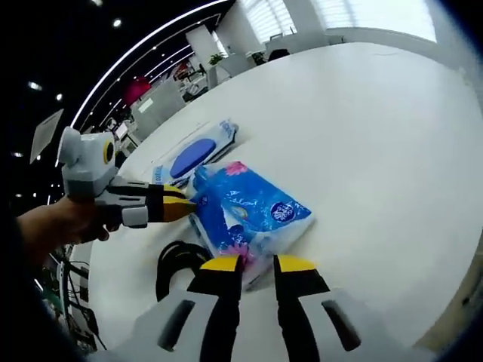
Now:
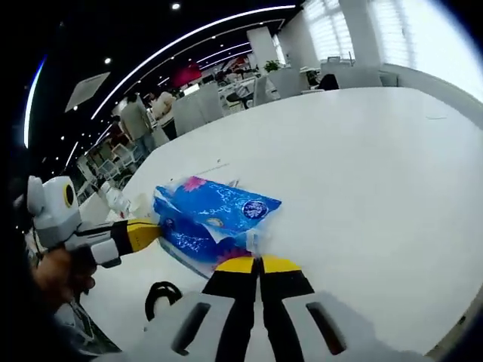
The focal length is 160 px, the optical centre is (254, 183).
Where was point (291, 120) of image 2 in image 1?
[257, 79]
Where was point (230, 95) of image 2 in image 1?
[184, 95]
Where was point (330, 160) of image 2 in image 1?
[308, 85]
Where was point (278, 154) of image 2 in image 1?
[258, 97]
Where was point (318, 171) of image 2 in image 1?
[302, 92]
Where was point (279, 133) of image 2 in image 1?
[250, 88]
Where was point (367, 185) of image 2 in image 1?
[349, 89]
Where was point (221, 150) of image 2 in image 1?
[198, 119]
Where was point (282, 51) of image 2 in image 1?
[223, 45]
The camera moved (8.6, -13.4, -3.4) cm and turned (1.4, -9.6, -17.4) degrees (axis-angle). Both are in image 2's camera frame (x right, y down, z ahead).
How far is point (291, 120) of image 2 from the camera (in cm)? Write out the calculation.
Same point in image 1: (257, 79)
Lens distortion: too large to triangulate
Estimated depth ≈ 59.8 cm
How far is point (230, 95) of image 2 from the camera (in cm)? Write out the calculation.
Same point in image 1: (184, 95)
Lens distortion: too large to triangulate
Estimated depth ≈ 230.2 cm
